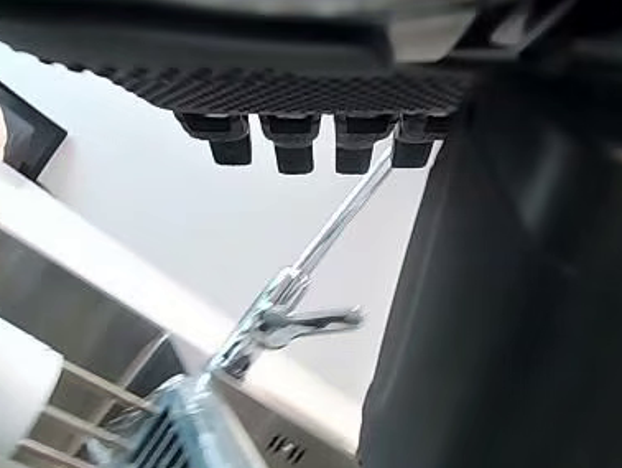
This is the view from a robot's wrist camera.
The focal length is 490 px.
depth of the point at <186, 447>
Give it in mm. Its depth is about 308 millimeters.
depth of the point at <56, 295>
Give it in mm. Its depth is about 469 millimeters.
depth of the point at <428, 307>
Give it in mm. Its depth is about 60 millimeters.
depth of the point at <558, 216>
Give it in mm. Its depth is about 47 millimeters.
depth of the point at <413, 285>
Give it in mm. Its depth is about 65 millimeters.
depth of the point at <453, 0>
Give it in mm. Its depth is about 46 millimeters.
